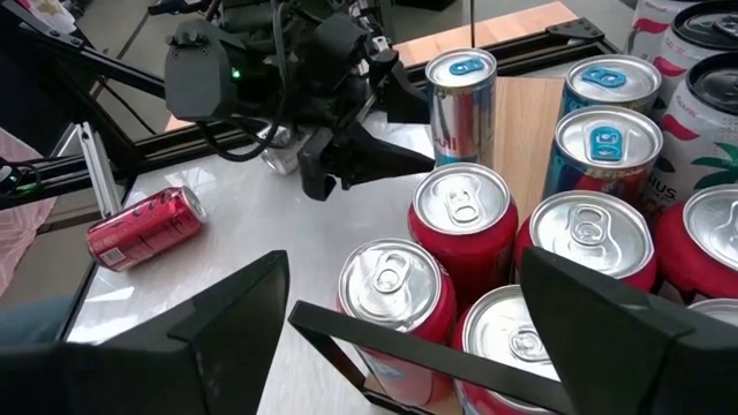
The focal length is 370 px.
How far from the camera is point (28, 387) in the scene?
34mm

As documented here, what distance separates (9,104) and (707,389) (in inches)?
121.59

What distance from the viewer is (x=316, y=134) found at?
11.31 inches

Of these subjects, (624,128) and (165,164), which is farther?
(165,164)

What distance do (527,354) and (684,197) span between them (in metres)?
0.135

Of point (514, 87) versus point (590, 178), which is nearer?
point (590, 178)

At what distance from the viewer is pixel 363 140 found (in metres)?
0.300

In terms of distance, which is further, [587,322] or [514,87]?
[514,87]

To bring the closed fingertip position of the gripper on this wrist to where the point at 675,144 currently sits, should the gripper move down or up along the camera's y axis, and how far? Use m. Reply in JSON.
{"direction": "up", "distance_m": 0.050}

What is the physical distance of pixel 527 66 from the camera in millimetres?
532

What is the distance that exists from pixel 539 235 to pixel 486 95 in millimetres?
110

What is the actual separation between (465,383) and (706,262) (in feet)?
0.396

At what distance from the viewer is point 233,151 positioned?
576mm

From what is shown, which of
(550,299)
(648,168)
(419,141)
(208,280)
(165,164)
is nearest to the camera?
(550,299)

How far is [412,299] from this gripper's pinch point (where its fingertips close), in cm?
7.9

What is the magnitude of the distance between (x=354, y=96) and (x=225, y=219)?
10.41 inches

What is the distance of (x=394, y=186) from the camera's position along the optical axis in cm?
45.4

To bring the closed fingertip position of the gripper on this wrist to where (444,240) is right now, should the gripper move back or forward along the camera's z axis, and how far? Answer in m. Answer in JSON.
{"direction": "forward", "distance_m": 0.091}

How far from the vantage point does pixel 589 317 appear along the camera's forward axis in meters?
0.079

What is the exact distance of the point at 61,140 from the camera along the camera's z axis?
7.892 ft

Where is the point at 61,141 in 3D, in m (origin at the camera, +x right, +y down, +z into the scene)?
(-1.996, -0.416, 2.397)

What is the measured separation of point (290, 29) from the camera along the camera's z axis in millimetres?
311

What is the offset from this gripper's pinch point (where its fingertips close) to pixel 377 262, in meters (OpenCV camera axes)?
(-0.006, 0.012, 0.089)

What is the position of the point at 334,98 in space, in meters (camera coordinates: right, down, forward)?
(-0.028, -0.089, 0.312)

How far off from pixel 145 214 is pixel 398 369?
37.7 centimetres

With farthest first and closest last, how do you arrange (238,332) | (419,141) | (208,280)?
(419,141)
(208,280)
(238,332)

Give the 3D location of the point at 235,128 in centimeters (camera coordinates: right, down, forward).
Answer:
(-21.1, -12.2, 59.1)
